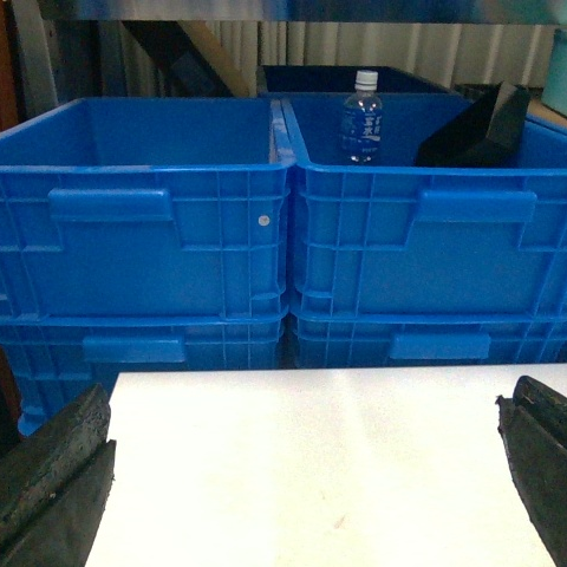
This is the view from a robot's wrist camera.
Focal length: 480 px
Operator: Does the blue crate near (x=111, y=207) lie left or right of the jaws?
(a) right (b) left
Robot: b
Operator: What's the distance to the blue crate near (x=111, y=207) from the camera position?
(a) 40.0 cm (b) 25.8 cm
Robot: a
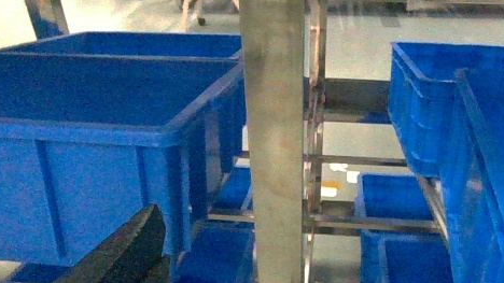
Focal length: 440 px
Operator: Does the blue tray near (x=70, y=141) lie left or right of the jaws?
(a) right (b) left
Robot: b
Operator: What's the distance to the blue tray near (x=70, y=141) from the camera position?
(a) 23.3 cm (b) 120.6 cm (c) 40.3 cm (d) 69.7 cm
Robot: c
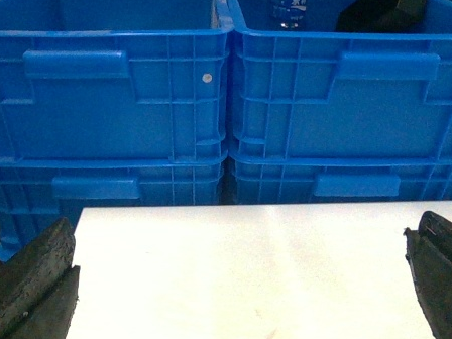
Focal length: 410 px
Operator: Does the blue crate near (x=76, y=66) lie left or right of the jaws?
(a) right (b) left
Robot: b
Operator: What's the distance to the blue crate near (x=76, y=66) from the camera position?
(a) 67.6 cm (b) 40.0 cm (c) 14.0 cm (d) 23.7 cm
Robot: b
